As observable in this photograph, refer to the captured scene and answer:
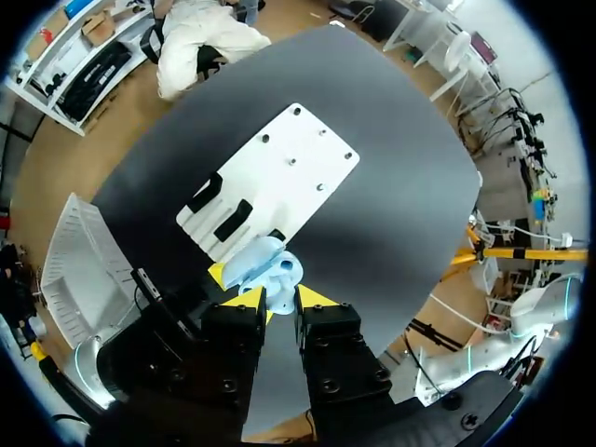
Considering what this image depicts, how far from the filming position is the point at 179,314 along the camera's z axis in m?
0.130

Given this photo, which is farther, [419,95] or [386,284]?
[419,95]

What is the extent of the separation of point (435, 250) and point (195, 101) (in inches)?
23.47

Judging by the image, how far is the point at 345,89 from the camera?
0.345 m

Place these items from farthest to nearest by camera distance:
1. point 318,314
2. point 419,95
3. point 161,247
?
point 419,95, point 161,247, point 318,314

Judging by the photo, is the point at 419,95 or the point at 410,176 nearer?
the point at 410,176

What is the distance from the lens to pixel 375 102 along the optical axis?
351 mm

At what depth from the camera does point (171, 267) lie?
0.937 feet

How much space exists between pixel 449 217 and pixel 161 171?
622mm

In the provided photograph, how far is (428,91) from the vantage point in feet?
4.401

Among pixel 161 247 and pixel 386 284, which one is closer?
pixel 161 247

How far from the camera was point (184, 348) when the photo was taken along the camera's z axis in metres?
0.122

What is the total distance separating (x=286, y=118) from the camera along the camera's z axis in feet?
1.042

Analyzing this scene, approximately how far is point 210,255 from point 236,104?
272 mm

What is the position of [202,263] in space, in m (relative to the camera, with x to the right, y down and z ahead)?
(-0.137, 0.074, 0.293)

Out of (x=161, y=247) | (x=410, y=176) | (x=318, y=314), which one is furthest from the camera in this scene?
(x=410, y=176)

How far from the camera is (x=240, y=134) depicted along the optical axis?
0.313 metres

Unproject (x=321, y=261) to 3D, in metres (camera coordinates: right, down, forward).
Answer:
(0.056, 0.072, 0.313)

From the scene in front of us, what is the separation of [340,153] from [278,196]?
134 mm

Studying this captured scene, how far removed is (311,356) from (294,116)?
1.139 feet

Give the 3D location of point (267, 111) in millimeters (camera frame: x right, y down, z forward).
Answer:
(-35, -193, 321)

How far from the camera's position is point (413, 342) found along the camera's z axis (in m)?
1.135

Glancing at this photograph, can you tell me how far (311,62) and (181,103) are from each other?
0.296 meters
